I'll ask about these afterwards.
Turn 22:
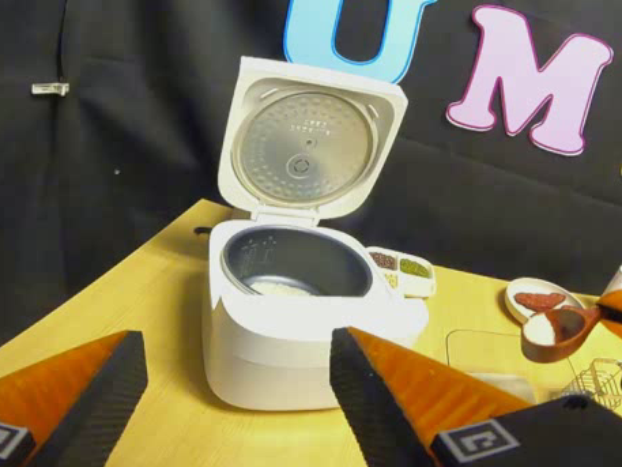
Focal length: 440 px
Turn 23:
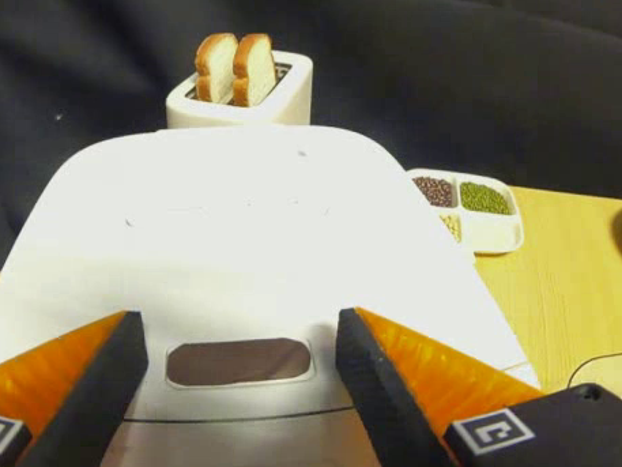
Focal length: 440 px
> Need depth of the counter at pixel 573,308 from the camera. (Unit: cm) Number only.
41.4
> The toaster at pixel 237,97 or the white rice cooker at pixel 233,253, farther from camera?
toaster
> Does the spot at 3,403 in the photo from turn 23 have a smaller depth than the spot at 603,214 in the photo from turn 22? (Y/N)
Y
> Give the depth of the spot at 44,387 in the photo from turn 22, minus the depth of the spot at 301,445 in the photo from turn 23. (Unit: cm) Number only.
-3.8
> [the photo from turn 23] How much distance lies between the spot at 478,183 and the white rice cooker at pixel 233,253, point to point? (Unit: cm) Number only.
47.0
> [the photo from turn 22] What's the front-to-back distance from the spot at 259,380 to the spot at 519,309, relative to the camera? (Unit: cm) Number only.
37.4
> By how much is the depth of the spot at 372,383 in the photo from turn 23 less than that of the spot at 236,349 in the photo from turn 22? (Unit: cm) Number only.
29.2
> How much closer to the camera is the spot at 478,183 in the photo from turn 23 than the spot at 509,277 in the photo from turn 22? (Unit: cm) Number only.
46.0
